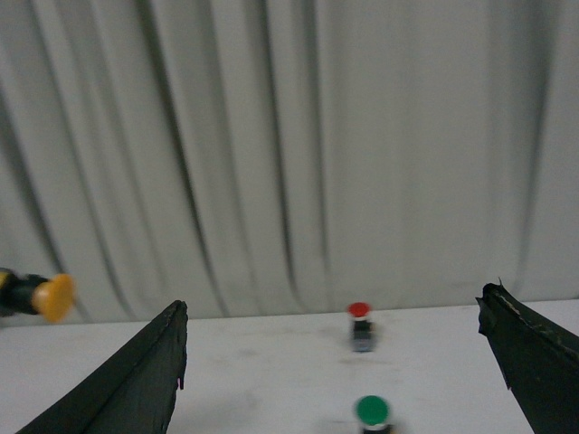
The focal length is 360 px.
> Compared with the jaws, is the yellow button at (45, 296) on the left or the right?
left
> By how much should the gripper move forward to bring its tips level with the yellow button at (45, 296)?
5.3 in forward.
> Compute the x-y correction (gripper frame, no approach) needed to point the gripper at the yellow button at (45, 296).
7.8 in left and 4.7 in down.
